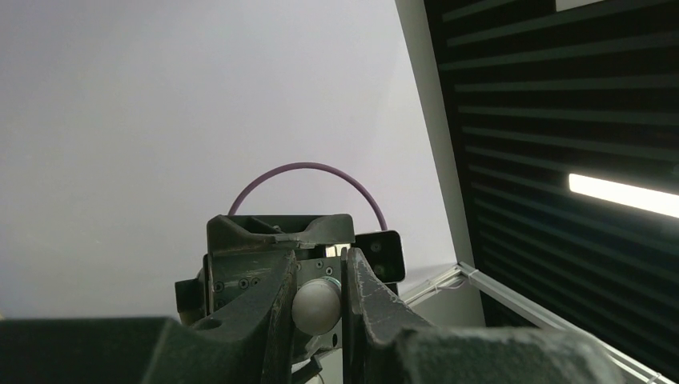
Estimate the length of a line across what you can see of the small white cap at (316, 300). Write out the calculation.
True size ≈ 2.0 cm
Opposite edges: (316, 279), (316, 334)
Apparent size = 334 − 279 = 55 px
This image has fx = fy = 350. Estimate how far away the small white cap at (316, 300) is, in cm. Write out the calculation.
Depth = focal length × true size ÷ apparent size = 350 × 2.0 ÷ 55 = 12.7 cm
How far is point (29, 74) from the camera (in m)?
0.573
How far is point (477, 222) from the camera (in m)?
2.854
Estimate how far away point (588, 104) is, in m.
1.723
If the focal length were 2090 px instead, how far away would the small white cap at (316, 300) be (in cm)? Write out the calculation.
Depth = focal length × true size ÷ apparent size = 2090 × 2.0 ÷ 55 = 76.0 cm
